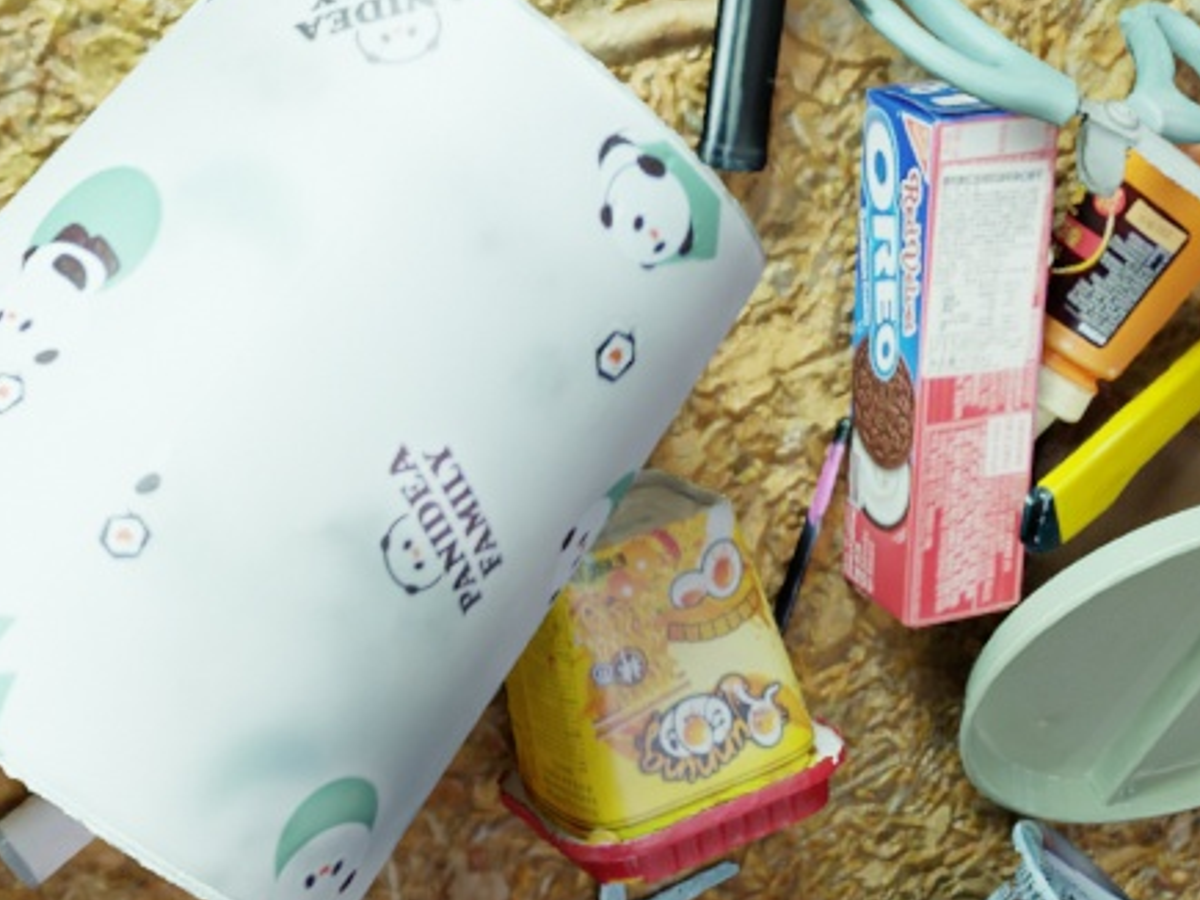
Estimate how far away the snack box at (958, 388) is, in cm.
98.0
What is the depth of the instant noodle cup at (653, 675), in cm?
94.2
